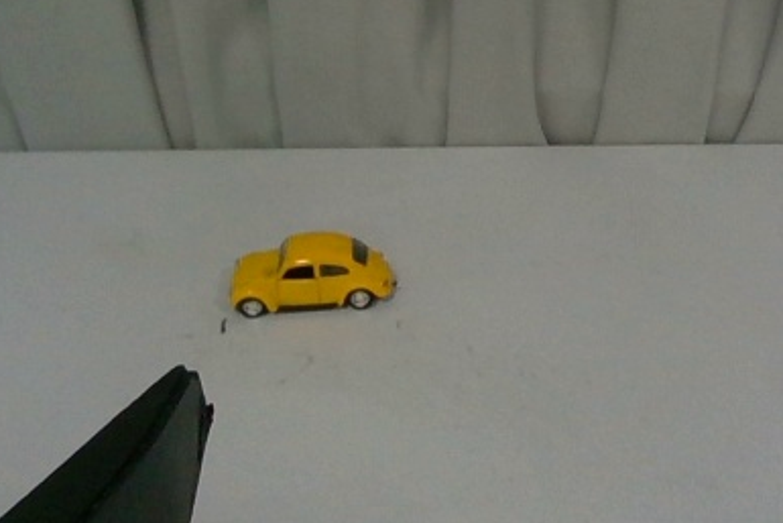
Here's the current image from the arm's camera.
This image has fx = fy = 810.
approach-axis distance from the fingertips to the yellow toy car	32 cm
